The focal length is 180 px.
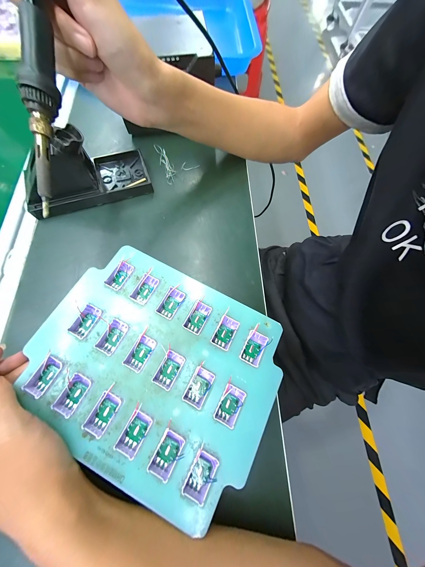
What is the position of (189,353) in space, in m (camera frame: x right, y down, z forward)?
(-0.022, 0.068, 0.179)

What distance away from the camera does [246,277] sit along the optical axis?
23.8 centimetres

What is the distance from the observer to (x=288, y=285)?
1.354 ft

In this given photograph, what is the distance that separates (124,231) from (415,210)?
351mm

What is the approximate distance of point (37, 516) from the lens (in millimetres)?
116

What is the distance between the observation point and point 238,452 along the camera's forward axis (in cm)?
15.6

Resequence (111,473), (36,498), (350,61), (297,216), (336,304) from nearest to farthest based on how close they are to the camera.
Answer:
1. (36,498)
2. (111,473)
3. (350,61)
4. (336,304)
5. (297,216)

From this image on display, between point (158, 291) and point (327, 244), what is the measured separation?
1.204 ft

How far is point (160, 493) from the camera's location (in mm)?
144

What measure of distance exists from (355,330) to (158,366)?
276mm

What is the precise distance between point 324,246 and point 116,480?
45.8cm

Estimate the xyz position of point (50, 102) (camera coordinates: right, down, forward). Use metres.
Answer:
(-0.112, -0.125, 0.127)

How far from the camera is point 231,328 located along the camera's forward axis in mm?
196

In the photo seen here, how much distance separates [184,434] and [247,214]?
26.9cm

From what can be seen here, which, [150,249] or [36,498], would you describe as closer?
[36,498]

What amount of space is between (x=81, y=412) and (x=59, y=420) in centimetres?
1.8

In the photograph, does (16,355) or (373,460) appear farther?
(373,460)

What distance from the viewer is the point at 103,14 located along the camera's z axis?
12.9 centimetres

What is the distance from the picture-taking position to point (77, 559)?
0.11 meters

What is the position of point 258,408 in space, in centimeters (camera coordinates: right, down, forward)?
(4.1, 11.3, 16.6)

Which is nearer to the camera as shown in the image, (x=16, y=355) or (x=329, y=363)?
(x=16, y=355)

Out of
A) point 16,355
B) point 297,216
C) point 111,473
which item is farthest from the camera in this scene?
point 297,216

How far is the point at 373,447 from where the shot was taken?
79.4cm
